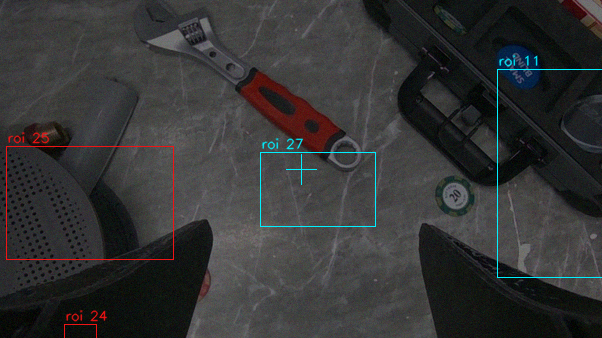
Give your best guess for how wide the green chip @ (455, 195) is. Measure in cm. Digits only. 4.0
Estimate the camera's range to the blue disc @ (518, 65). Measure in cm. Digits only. 35.4
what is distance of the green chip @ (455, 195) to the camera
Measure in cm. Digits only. 35.8
